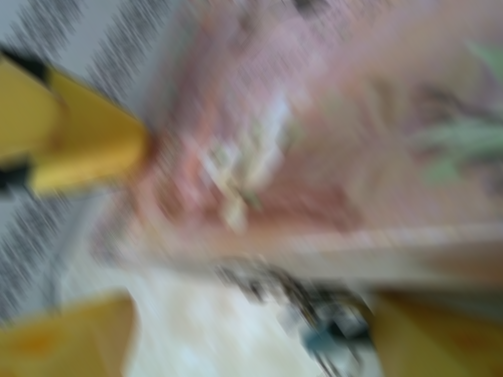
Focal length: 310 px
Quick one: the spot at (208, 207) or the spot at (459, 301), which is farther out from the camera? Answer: The spot at (459, 301).
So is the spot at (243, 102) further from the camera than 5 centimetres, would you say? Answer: Yes.
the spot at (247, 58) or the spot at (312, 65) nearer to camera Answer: The spot at (312, 65).
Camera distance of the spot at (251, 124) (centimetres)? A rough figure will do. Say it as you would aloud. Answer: Eight centimetres.
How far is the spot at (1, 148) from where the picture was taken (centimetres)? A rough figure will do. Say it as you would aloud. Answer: Eight centimetres.
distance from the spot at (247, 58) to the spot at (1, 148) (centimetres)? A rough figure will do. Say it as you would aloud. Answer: Seven centimetres.
